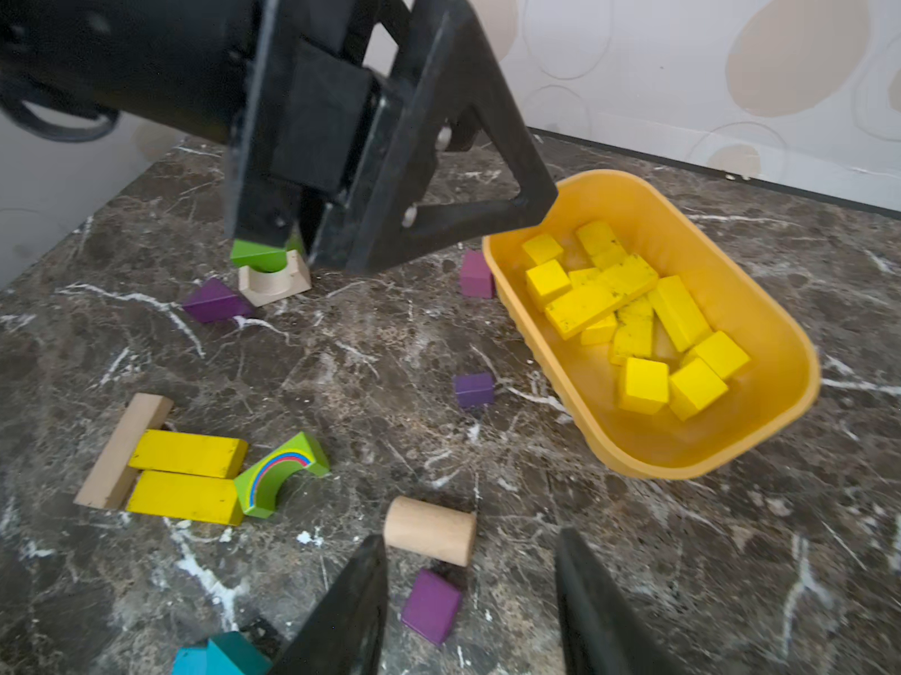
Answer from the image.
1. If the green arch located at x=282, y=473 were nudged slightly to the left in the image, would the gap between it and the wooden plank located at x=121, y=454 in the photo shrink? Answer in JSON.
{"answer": "yes"}
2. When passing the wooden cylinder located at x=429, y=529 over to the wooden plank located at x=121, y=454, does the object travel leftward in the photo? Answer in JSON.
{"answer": "yes"}
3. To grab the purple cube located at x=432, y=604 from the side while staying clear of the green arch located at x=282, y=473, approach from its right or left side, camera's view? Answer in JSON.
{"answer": "right"}
